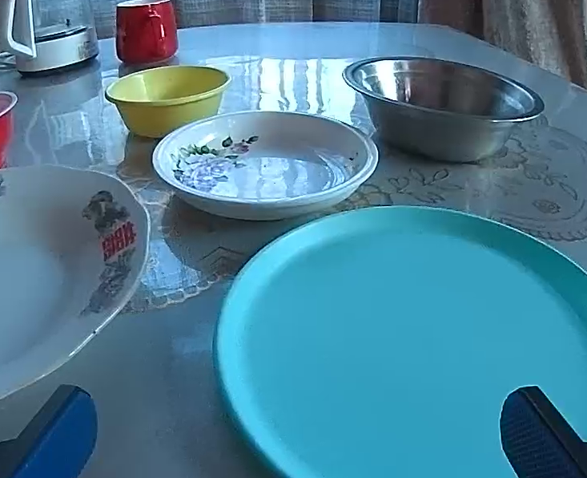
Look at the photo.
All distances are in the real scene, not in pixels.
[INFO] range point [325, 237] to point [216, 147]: 14.4 cm
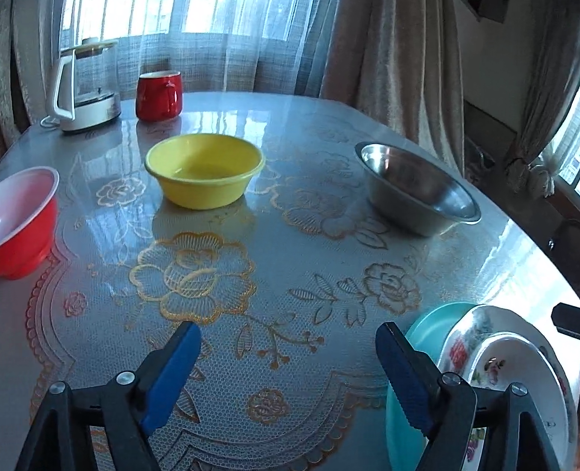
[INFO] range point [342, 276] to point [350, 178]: 18.0 cm
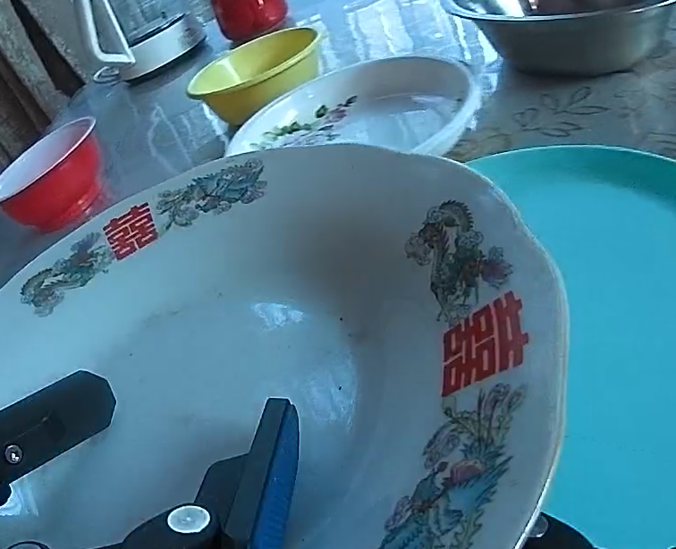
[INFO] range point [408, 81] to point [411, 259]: 22.2 cm
